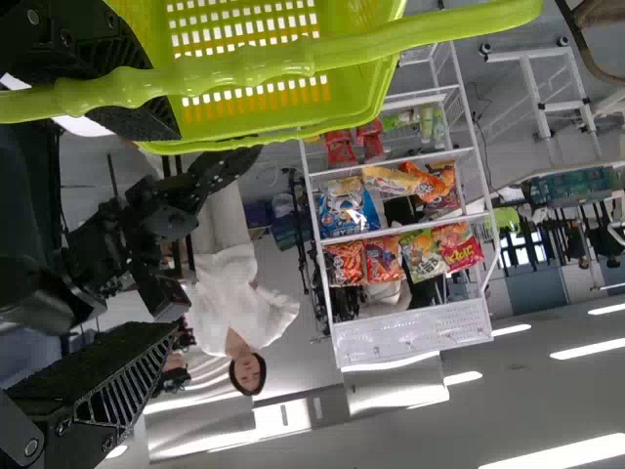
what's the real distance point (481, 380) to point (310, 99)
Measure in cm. 555.8
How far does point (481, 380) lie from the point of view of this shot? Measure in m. 5.043
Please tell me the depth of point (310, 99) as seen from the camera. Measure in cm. 43.4
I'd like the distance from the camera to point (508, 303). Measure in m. 8.898
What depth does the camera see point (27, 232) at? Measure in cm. 107.6
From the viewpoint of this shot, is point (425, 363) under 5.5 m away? Yes
